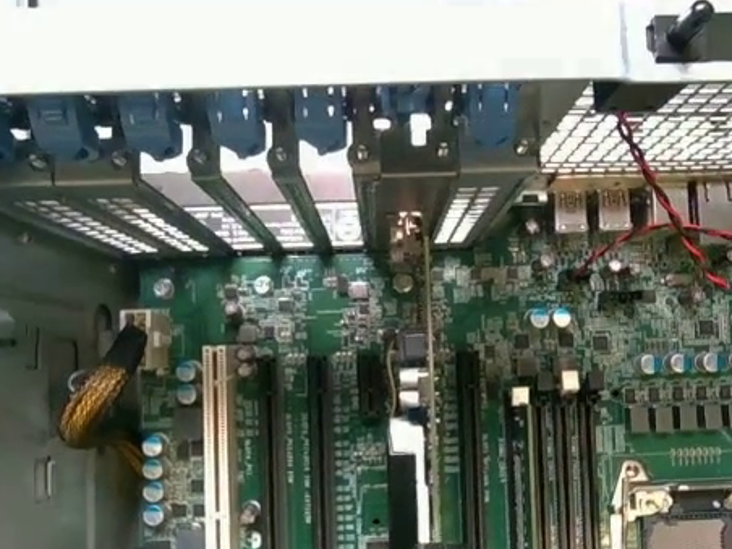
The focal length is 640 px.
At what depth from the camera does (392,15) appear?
0.410ft

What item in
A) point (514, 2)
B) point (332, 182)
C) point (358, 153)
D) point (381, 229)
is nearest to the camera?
point (514, 2)

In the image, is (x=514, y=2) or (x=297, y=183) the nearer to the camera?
(x=514, y=2)

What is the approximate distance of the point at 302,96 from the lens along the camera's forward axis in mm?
151

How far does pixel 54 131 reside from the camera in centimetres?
15.3

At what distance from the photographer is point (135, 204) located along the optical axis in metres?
0.189

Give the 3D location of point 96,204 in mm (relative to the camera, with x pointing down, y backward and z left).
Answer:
(-20, -186, 77)

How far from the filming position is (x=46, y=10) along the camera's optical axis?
0.126 m

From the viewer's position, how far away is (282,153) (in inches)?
6.47

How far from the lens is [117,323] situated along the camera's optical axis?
263 mm

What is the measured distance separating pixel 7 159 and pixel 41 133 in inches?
0.66

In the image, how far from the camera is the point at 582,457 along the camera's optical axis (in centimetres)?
25.4

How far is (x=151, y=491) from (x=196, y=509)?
20 mm

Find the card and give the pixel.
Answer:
[417,415]

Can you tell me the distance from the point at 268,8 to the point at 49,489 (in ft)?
0.547

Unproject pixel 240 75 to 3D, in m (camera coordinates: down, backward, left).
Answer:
(-0.037, -0.124, 0.024)

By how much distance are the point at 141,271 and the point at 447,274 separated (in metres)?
0.129

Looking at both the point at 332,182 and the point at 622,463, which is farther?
the point at 622,463
